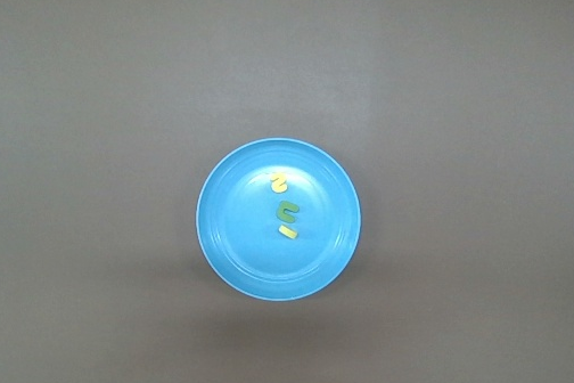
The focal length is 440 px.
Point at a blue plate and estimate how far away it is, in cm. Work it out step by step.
Position in the image: (277, 218)
Edges: (220, 161), (335, 276)
Size in pixels = √((335 - 220)² + (276 - 161)²) = 163 px
Real size ≈ 19.5 cm
Depth = focal length · real size / size in pixels = 440 · 19.5 / 163 = 52.6 cm
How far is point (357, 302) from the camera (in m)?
0.575
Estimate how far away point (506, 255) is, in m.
0.566
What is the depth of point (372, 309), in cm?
57.6
